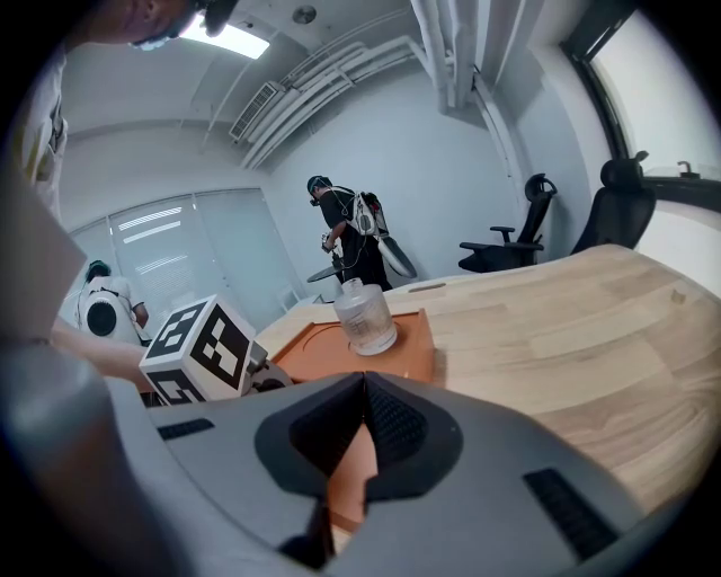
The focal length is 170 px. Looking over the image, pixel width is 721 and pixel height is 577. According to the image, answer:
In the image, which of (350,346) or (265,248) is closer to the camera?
(350,346)

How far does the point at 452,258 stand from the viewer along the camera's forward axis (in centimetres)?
182.4

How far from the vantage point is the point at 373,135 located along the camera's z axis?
1590mm

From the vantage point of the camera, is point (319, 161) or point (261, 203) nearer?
point (319, 161)

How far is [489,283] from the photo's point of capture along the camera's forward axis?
38.4 centimetres

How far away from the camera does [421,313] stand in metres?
0.237

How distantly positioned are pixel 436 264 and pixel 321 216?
1642 mm

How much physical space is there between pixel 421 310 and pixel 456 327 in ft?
0.367

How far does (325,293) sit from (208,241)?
180.9cm

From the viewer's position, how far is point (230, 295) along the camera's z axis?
1785 mm

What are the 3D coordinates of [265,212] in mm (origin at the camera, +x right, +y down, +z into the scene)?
(-1508, -1161, 2294)

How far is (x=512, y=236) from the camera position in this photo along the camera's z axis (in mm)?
1279

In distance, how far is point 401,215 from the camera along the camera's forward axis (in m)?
1.863

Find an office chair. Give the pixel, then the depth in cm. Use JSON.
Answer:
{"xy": [515, 247], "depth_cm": 81.5}

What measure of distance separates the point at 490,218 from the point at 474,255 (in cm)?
61.3

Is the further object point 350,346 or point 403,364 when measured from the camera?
point 350,346

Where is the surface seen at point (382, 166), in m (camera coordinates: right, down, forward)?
(0.221, -1.394, 1.708)

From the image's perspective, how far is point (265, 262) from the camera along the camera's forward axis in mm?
2238
